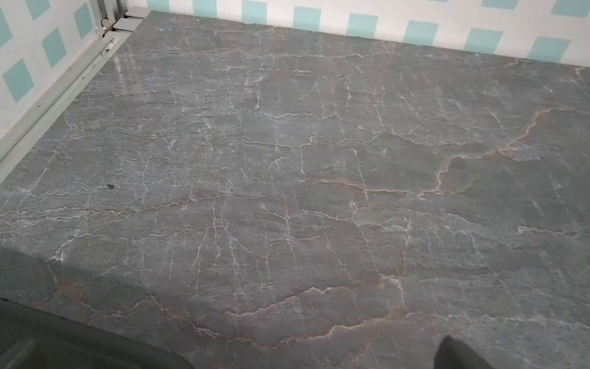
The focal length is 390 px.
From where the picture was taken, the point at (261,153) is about 290 mm away.
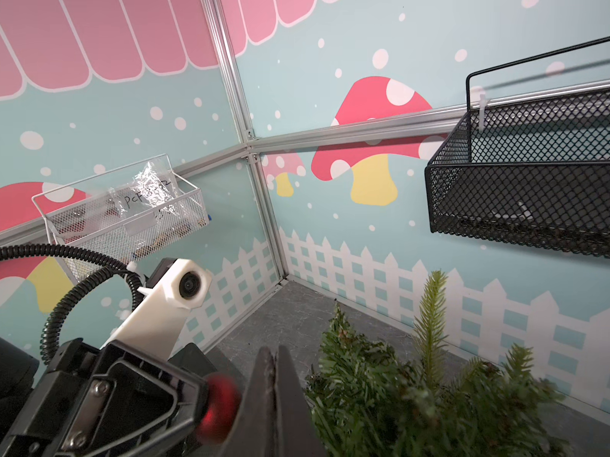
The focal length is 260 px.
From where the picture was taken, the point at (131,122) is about 527 mm away.
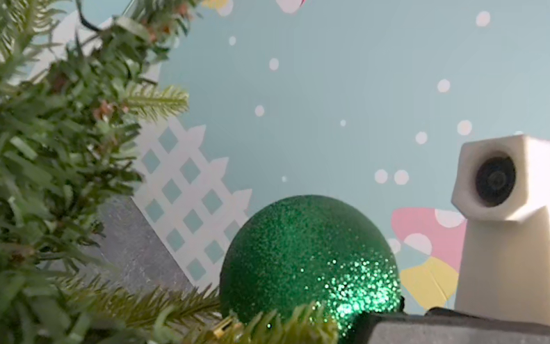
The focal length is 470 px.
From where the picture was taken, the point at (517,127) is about 592 mm away.
